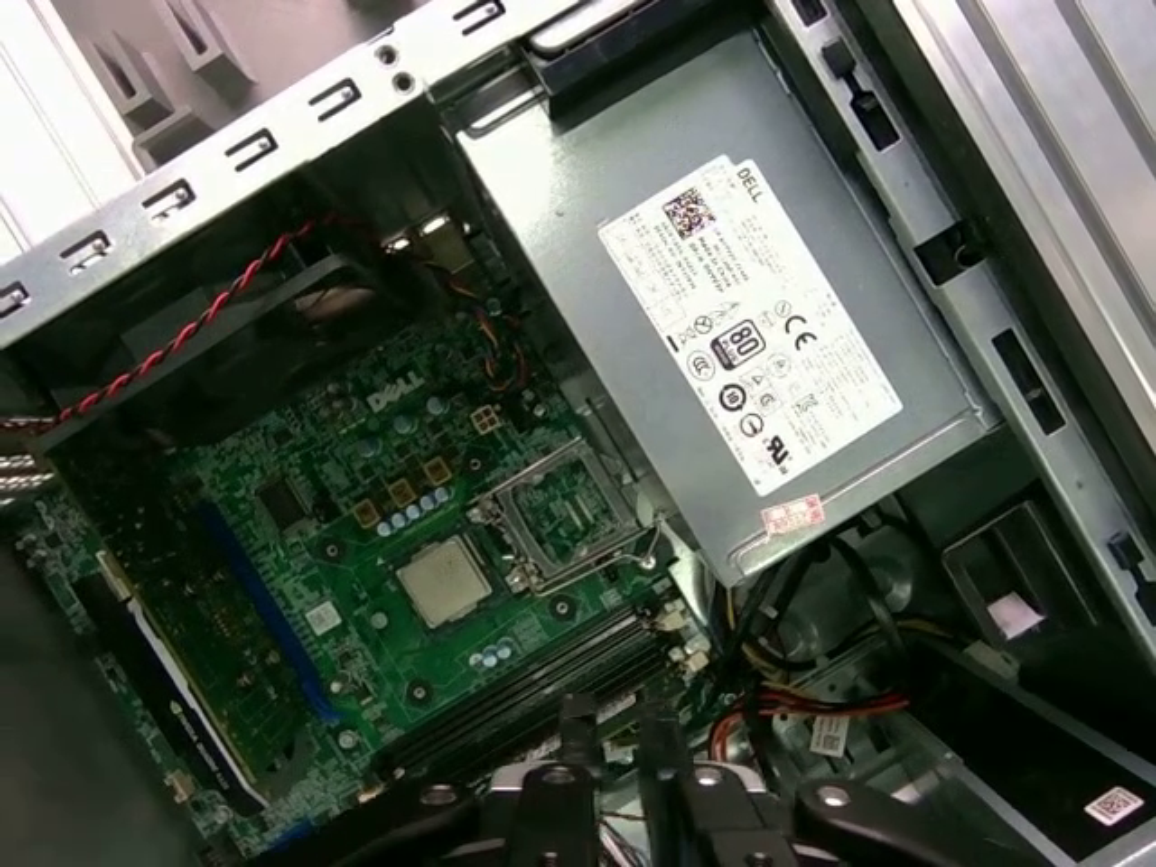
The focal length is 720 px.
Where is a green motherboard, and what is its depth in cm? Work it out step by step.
Pixel: (430, 524)
Edge pixels: (112, 685), (563, 399)
Span in pixels = √((563 − 112)² + (685 − 399)²) = 534 px
Actual span ≈ 24.2 cm
Distance from the camera = focal length × actual span ÷ span in pixels = 720 × 24.2 ÷ 534 = 32.6 cm
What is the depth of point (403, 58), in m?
0.16
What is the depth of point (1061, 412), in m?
0.17
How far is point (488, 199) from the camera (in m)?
0.19
